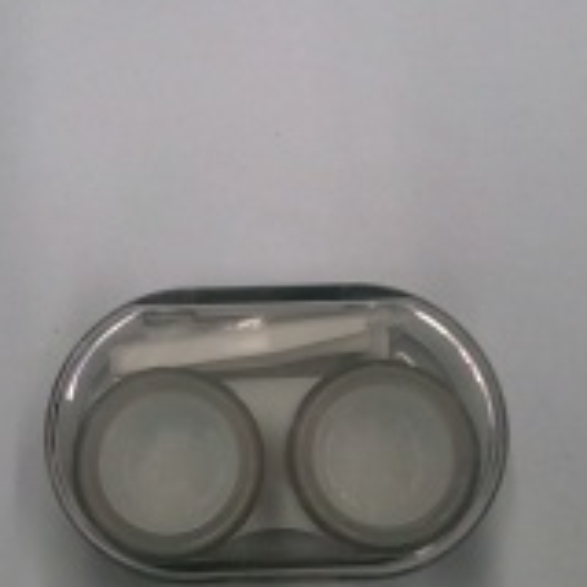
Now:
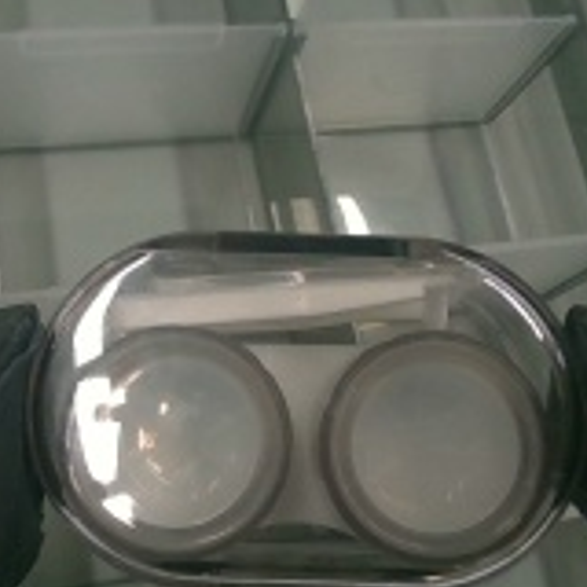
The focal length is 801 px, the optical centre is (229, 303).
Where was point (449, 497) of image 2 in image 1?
moved
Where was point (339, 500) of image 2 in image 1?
moved
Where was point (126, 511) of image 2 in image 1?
moved
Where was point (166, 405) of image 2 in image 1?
moved
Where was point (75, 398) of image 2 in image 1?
moved
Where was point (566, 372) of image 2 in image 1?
on the gripper
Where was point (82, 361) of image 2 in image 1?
moved
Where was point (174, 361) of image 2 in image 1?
moved
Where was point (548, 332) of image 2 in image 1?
on the gripper
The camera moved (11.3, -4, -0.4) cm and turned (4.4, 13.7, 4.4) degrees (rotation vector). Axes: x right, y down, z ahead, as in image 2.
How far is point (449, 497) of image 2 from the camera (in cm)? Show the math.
Same point in image 1: it moved, so can't triangulate
Estimated depth ≈ 8.0 cm
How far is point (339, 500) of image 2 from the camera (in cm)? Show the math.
Same point in image 1: it moved, so can't triangulate
Estimated depth ≈ 8.0 cm
